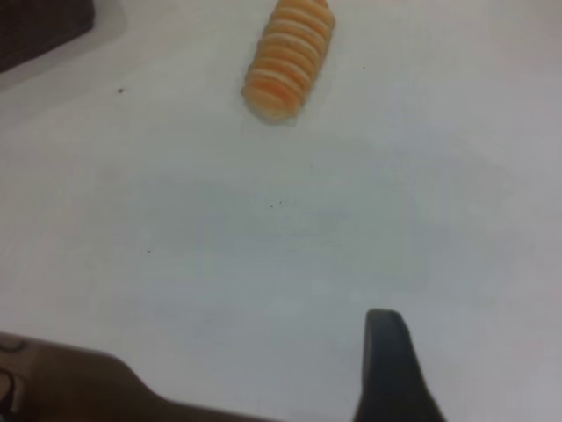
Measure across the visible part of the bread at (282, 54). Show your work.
Real size ≈ 6.3 cm
Edges: (258, 44), (319, 70)
Size in pixels = √((319 − 258)² + (70 − 44)²) = 66 px
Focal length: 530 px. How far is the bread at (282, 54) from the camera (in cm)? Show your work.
Distance from the camera = focal length × real size / size in pixels = 530 × 6.3 / 66 = 50.6 cm
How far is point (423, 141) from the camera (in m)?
0.51
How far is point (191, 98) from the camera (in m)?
0.52
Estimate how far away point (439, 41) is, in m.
0.56
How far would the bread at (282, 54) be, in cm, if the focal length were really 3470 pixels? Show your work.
Distance from the camera = focal length × real size / size in pixels = 3470 × 6.3 / 66 = 331.2 cm
